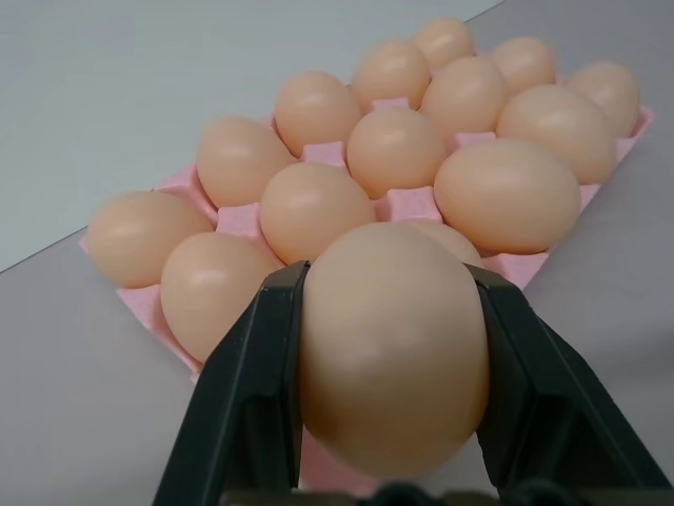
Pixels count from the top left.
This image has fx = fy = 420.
Estimate depth: the eggs near (504, 194). Spell it out.
Answer: Thirteen centimetres.
So how far away from us is the spot at (580, 149) in this picture? Spell it out.
Answer: Sixteen centimetres.
What is the depth value of the spot at (170, 291)? Spell it out.
Answer: Thirteen centimetres.
depth of the spot at (311, 341)
Spell it out.
Answer: Seven centimetres.
